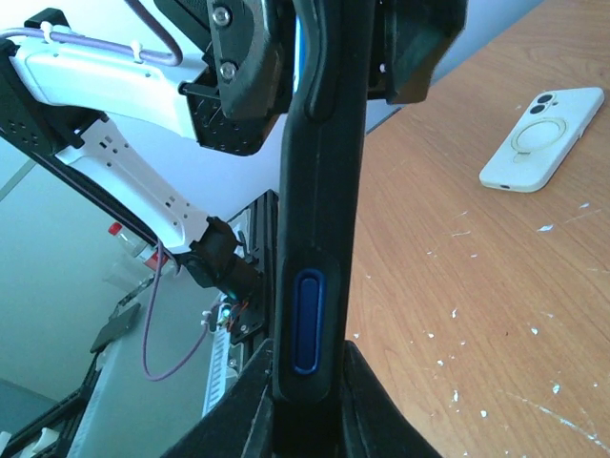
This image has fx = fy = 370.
Tell me how far into the scene the point at (255, 199) sits, measured from the camera. (Unit: centimeters)
=> About 88.4 centimeters
What distance is the point at (265, 304) from the camera at? (Unit: centimeters)
=> About 56.3 centimeters
What depth does the camera see the point at (537, 364) at? (Unit: centimeters)
=> About 29.1 centimeters
does the point at (37, 435) sit closer to the lens than the point at (85, 344) does
(Y/N)
=> Y
Compute the depth of the point at (538, 142) in camera coordinates. (Unit: centimeters)
=> About 41.9 centimeters
Quick one: depth of the point at (584, 392)? (Unit: centimeters)
=> About 26.0 centimeters
How far apart, point to point, are the point at (537, 364) and the point at (37, 435)? (Unit: centimeters)
=> About 97.7 centimeters
